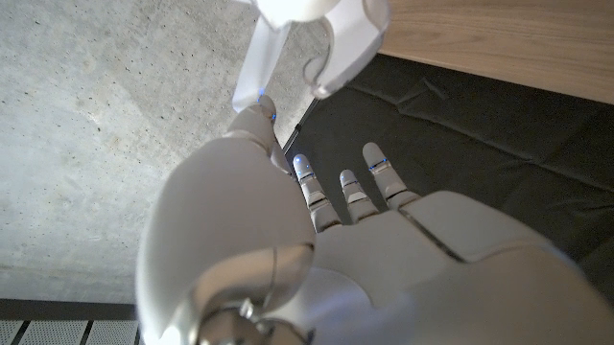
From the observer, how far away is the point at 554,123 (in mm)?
340

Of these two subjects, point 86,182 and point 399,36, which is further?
point 86,182

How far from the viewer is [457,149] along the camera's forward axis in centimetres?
42.7

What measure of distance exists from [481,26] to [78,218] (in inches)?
50.54

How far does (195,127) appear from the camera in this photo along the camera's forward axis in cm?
80.9

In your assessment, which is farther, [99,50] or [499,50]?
[99,50]

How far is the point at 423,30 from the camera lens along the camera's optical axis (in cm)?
41.3

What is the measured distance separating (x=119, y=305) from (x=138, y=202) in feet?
1.979

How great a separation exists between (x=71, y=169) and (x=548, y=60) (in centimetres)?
121.0

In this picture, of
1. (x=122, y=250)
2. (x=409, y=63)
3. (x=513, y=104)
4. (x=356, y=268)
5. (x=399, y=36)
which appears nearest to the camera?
(x=356, y=268)

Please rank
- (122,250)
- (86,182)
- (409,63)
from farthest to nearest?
(122,250) > (86,182) > (409,63)

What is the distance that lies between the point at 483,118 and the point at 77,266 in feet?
4.853

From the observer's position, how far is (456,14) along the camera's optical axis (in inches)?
13.02

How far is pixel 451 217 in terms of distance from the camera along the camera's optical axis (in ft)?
0.213

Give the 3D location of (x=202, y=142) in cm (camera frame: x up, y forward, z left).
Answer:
(13.1, 84.5, 39.4)

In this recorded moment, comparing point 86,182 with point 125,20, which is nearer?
point 125,20

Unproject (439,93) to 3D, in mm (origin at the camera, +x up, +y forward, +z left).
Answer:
(181, 497, -320)

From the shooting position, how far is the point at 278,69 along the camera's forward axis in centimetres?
80.9

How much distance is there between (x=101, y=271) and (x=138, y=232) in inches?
10.16

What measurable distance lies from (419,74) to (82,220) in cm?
125.9

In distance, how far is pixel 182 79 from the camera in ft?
2.356

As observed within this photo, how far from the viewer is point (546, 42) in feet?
0.880

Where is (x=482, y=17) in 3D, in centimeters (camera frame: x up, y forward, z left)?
(21.0, 30.4, -25.6)
